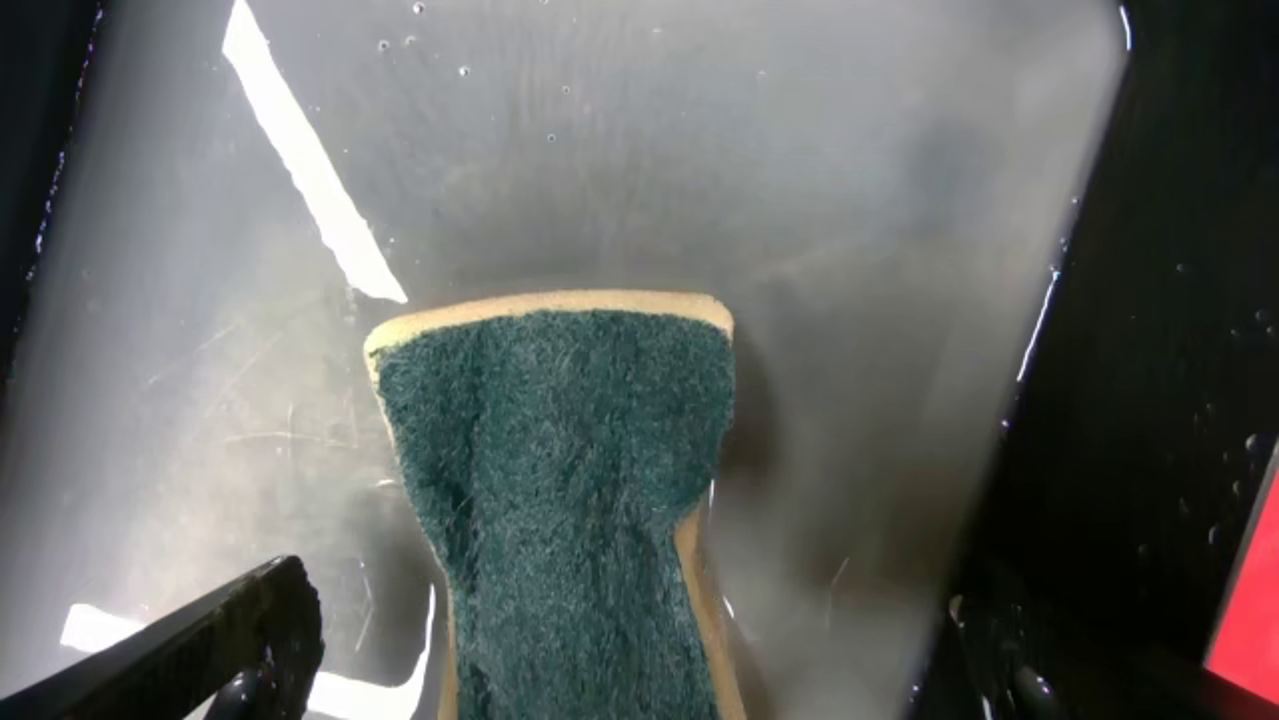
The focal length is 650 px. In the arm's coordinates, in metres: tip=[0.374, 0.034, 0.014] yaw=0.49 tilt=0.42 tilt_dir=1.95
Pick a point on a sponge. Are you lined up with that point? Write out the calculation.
Sponge: pixel (550, 499)
Going straight down, the gripper lands at: (634, 590)
Error right in the image: about -0.012 m
Error up in the image: about 0.016 m
Image right, in the arm's axes = (cos(yaw), sin(yaw)) = (cos(0.49), sin(0.49)) = (0.882, 0.471)
Image up, in the arm's axes = (-sin(yaw), cos(yaw)) = (-0.471, 0.882)
Move = error right * image right + error up * image up = -0.012 * (0.882, 0.471) + 0.016 * (-0.471, 0.882) = (-0.018, 0.008) m
New position = tip + move = (0.374, 0.034) + (-0.018, 0.008) = (0.356, 0.042) m
Distance to move = sqrt((-0.018)^2 + 0.008^2) = 0.01970 m
Lined up (within 0.02 m)? 0.01970 < 0.02, so yes
